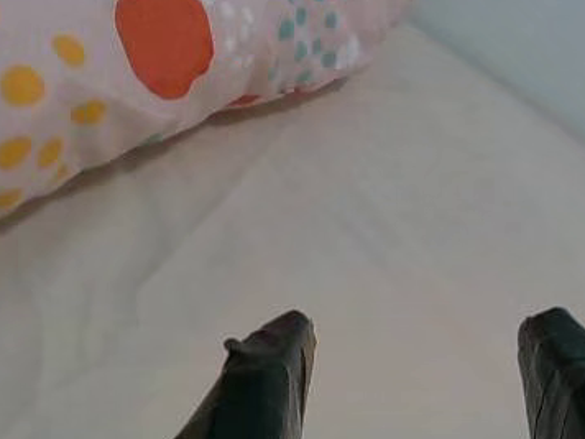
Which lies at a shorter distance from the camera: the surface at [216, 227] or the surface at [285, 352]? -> The surface at [285, 352].
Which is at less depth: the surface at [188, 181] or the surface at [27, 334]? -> The surface at [27, 334].
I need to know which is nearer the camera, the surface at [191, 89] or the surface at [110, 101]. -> The surface at [110, 101].
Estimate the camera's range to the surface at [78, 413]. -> ~9.6 in.
